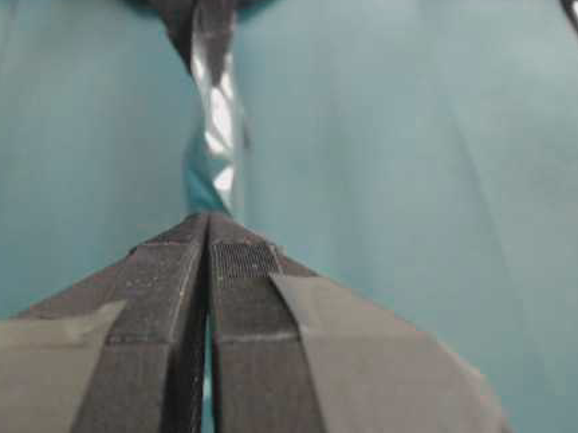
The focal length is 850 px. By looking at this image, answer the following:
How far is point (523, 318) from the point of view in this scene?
464 millimetres

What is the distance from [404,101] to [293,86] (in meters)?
0.079

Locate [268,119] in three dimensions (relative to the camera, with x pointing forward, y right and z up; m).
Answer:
(0.575, -0.014, 0.065)

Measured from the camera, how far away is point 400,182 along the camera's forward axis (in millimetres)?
537

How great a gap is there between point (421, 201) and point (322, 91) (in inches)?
4.90

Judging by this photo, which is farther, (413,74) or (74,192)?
(413,74)

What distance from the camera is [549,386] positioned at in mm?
432

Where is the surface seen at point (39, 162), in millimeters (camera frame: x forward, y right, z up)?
(526, -156, 34)

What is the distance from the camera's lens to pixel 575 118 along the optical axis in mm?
602

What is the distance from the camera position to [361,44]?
0.652 meters

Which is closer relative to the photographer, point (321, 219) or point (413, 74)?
point (321, 219)

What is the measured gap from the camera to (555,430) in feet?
1.357

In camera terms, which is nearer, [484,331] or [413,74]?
[484,331]

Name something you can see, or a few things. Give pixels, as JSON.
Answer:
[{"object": "bag", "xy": [216, 121]}]

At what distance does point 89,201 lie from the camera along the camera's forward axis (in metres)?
0.504

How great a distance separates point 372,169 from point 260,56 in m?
0.143

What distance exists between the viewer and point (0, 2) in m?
0.666

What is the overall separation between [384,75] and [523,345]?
248 millimetres
